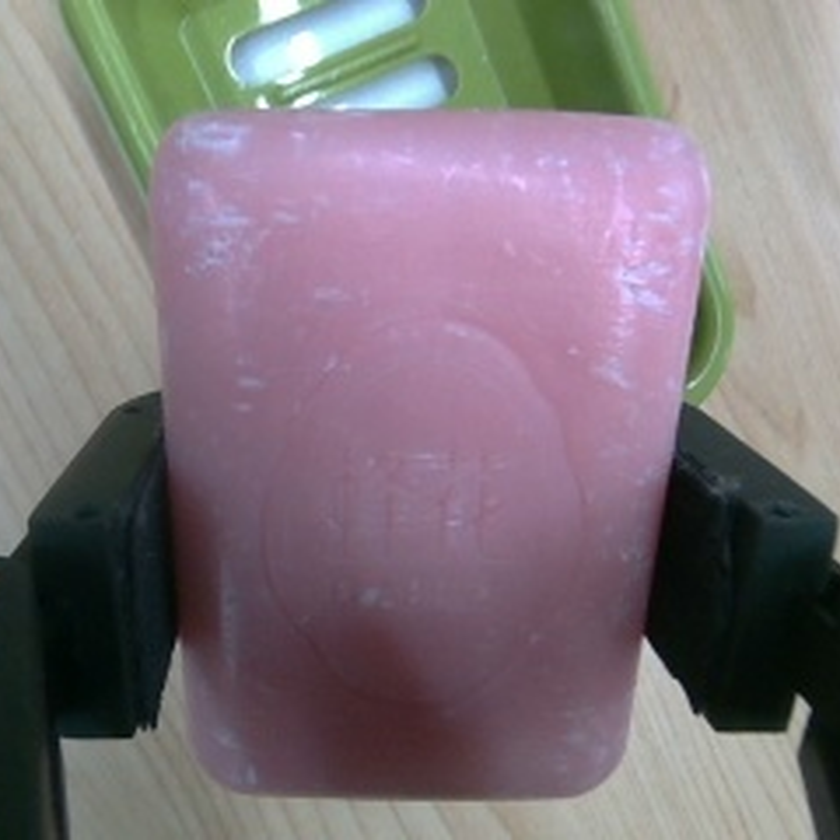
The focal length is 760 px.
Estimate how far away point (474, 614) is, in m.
0.07
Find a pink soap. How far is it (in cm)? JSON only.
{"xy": [425, 267], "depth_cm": 5.6}
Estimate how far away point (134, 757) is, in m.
0.17
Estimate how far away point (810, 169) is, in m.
0.18
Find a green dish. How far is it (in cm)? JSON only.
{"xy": [530, 54], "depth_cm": 14.6}
